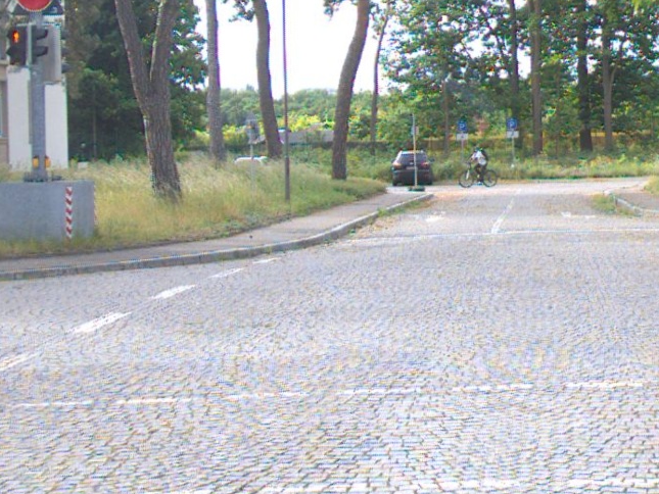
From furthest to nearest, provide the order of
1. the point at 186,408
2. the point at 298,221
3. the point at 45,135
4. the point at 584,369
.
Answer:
the point at 45,135, the point at 298,221, the point at 584,369, the point at 186,408

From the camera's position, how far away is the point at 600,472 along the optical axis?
7.76m

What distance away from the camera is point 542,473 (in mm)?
7701

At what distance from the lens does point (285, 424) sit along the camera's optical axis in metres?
9.49

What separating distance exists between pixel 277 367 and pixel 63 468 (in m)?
3.35

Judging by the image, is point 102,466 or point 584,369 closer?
point 102,466

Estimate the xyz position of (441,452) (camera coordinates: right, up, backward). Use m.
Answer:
(0.57, -0.98, -8.37)

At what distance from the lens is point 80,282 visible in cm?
2157

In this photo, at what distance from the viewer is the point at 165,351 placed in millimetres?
13373

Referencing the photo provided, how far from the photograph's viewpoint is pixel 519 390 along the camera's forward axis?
10272 millimetres

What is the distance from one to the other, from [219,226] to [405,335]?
18.3 metres

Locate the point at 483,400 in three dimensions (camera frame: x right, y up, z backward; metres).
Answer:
(0.93, -0.89, -10.05)

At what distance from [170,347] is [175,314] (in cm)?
238

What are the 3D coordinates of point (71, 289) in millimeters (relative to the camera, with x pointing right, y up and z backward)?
(-3055, -469, -20563)

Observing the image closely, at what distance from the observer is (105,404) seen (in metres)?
10.8

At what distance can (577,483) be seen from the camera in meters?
7.55

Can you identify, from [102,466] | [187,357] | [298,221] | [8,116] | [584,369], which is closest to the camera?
[102,466]

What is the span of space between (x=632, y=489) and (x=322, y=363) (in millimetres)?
4964

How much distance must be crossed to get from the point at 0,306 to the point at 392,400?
343 inches

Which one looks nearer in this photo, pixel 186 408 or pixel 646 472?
pixel 646 472

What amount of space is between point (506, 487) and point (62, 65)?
20751 millimetres

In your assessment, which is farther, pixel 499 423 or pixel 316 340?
pixel 316 340

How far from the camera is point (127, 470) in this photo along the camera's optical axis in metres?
8.46
